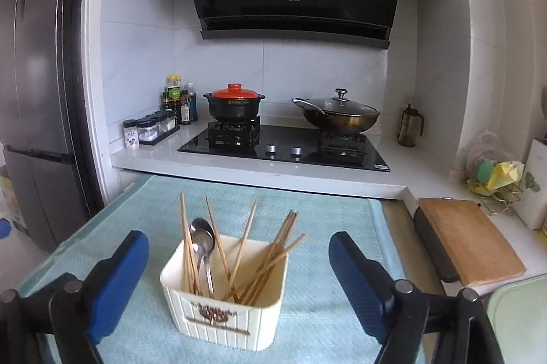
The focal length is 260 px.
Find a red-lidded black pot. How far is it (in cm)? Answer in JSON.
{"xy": [236, 104], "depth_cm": 97.8}
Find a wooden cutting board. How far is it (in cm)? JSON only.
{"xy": [452, 219], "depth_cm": 45.6}
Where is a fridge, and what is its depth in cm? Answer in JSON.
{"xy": [30, 64], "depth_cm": 81.1}
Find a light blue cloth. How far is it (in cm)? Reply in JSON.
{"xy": [320, 357], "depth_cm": 29.5}
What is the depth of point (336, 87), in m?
1.17
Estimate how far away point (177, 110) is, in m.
1.26
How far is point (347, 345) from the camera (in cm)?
30.9
